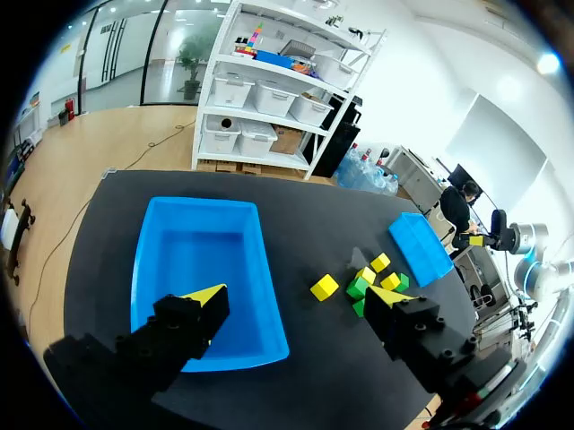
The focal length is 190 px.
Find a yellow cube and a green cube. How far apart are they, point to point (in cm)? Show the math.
Yellow cube: at (326, 287), depth ~ 29.1 cm
Green cube: at (357, 287), depth ~ 31.6 cm
Gap in the image plane ~ 6.4 cm
Depth gap = 31.6 - 29.1 = 2.5 cm
Total distance = sqrt(gap in the image plane**2 + depth gap**2) = sqrt(6.4**2 + 2.5**2) = 6.9 cm
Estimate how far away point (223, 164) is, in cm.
152.5
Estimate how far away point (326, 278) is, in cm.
30.3
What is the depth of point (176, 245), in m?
0.256
